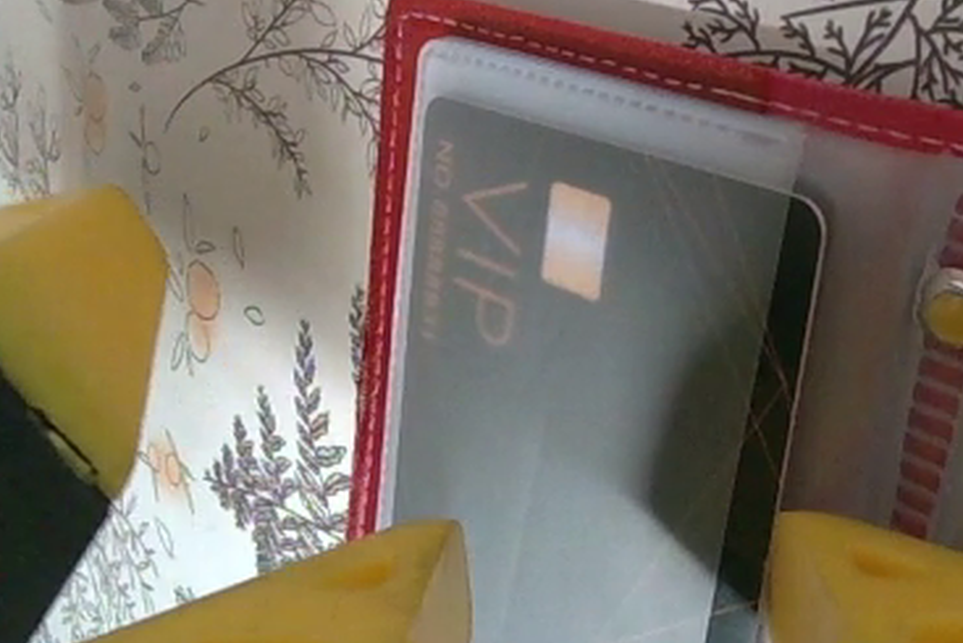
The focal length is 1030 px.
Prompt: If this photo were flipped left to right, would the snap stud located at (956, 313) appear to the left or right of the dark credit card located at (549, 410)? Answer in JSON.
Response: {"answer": "left"}

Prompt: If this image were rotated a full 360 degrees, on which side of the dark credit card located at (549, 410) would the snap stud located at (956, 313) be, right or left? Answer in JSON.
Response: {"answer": "right"}

